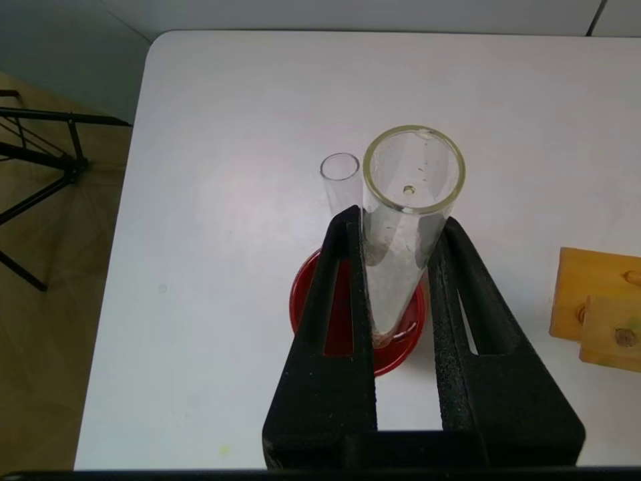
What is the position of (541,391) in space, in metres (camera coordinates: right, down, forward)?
(0.038, 0.026, 0.071)

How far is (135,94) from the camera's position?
72.6 cm

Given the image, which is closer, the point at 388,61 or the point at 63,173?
the point at 388,61

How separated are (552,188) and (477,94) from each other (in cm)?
9.3

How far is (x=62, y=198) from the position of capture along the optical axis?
60.52 inches

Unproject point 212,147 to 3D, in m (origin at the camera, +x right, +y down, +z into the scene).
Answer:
(-0.098, -0.086, 0.405)

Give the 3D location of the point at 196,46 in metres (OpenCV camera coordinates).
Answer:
(-0.118, -0.186, 0.421)

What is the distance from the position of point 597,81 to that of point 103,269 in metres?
1.483

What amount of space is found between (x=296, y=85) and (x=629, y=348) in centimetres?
31.6

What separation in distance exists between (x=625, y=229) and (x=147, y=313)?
40.3 centimetres

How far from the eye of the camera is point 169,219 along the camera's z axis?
0.414 meters

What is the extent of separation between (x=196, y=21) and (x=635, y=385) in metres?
0.465

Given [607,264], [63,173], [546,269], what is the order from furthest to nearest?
[63,173] > [546,269] > [607,264]

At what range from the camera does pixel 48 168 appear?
1565 mm

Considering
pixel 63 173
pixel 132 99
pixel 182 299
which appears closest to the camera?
pixel 182 299

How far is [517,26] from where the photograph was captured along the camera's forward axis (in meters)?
0.310

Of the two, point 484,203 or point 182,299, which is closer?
point 484,203

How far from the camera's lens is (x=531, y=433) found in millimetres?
64

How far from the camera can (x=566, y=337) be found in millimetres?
284

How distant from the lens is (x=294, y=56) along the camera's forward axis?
0.385 m

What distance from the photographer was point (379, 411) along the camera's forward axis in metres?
0.333

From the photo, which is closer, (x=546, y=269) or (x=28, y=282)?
(x=546, y=269)

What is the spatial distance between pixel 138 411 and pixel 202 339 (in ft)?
0.311
